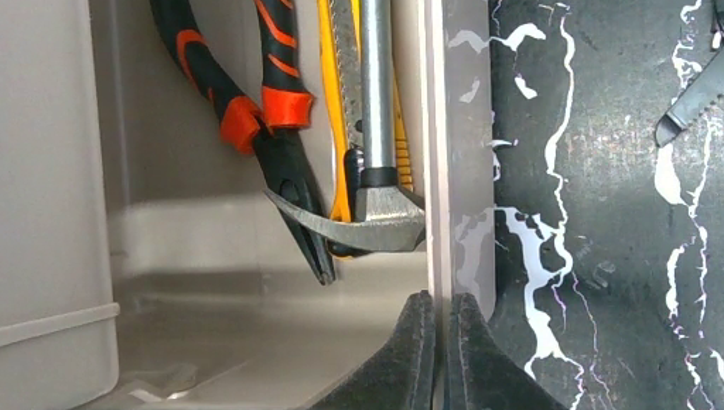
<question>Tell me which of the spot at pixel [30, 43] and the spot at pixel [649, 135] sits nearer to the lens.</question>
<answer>the spot at pixel [30, 43]</answer>
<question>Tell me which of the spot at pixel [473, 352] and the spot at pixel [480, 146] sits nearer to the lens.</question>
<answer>the spot at pixel [473, 352]</answer>
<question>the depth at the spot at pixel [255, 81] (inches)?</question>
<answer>~11.0 in</answer>
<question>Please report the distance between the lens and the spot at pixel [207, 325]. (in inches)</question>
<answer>~11.2 in</answer>
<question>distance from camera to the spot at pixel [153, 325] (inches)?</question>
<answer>~11.5 in</answer>
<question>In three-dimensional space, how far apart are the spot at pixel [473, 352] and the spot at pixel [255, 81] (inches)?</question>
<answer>~8.1 in</answer>
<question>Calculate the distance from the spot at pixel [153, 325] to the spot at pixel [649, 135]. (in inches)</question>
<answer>~9.0 in</answer>
